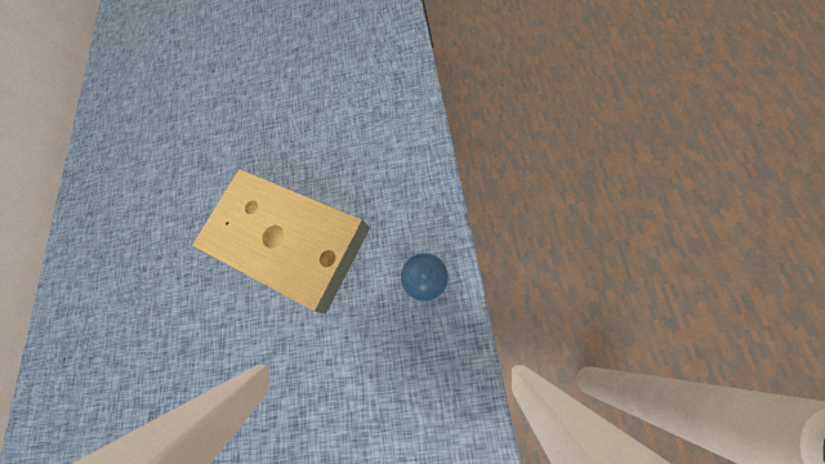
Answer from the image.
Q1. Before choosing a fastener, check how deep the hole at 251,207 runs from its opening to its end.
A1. 0.7 cm

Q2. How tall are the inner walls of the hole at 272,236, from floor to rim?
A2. 1.1 cm

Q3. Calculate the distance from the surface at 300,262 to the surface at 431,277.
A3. 17.7 cm

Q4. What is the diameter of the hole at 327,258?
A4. 2.3 cm

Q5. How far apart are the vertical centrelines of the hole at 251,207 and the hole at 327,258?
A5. 14.7 cm

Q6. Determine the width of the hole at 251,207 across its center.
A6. 2.1 cm

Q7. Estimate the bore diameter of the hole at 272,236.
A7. 3.3 cm

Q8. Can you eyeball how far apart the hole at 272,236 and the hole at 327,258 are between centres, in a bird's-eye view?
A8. 8.9 cm

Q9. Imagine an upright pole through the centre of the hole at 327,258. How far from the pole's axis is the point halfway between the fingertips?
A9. 20.6 cm

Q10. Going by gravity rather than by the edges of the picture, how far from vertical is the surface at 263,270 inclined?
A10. 90 deg

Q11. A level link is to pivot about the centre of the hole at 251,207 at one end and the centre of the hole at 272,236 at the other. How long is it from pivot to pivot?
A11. 6.1 cm

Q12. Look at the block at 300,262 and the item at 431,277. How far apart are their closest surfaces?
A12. 7.8 cm

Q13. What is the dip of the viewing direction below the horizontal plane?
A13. 68 deg

